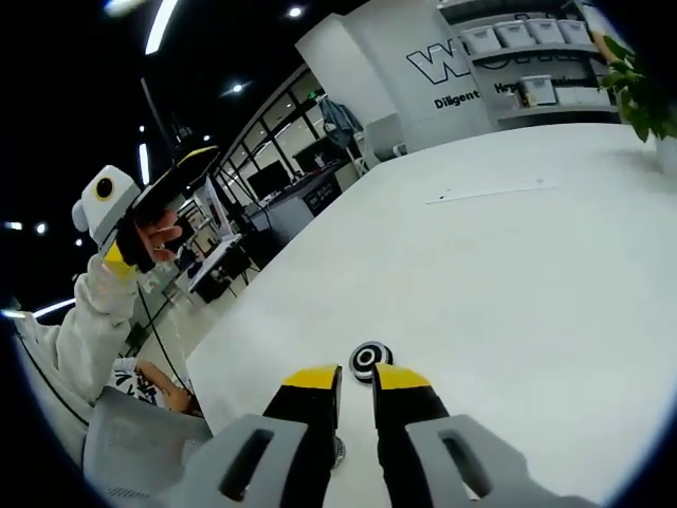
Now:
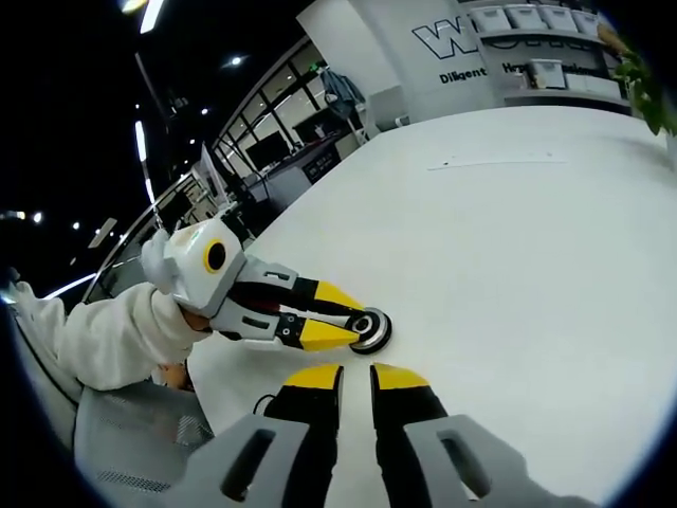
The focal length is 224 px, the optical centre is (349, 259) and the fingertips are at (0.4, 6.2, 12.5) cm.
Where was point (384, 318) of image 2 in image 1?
[385, 350]
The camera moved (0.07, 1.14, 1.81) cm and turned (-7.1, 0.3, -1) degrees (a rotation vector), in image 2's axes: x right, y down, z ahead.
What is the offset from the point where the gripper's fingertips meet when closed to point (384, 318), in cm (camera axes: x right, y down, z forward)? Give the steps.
Match in image 1: (385, 350)
Lens distortion: small
With the camera's turn undone = (385, 350) rotated by (7.1, -0.3, 1) degrees = (381, 320)
Parallax in x = 381 - 384 = -3 px, too small to triangulate
Depth ≈ 18.8 cm
Right of the camera = (x - centre x) · depth / focal length = (384 - 349) · 18.8 / 224 = 2.9 cm
Down from the camera = (y - centre y) · depth / focal length = (318 - 259) · 18.8 / 224 = 5.0 cm
Offset = (right, down, depth) - fingertips = (2.9, 5.0, 18.8) - (0.4, 6.2, 12.5) = (2.5, -1.2, 6.3) cm
Between the fingers? no
